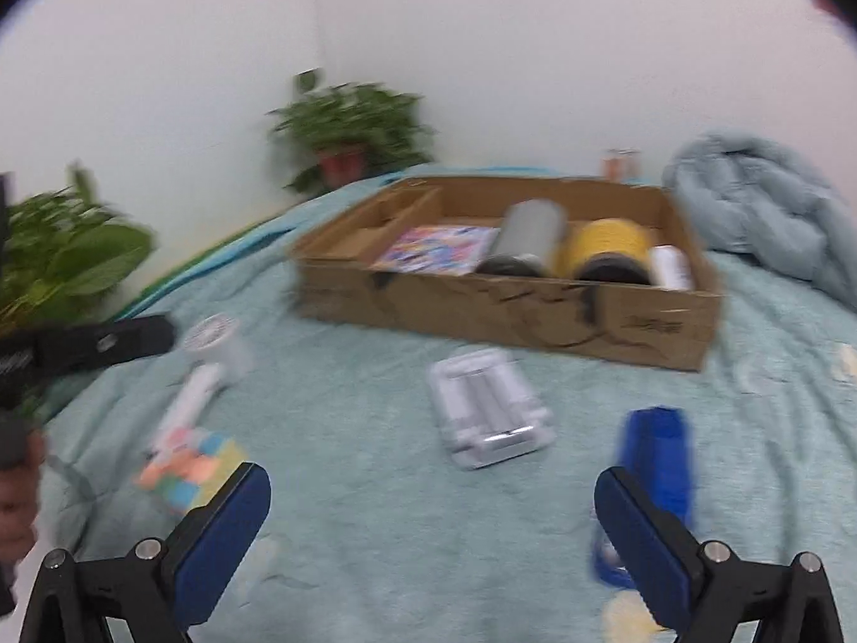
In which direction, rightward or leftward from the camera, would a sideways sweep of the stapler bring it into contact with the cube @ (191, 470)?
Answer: Leftward.
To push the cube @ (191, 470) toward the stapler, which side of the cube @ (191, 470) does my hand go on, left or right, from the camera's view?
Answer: Left.
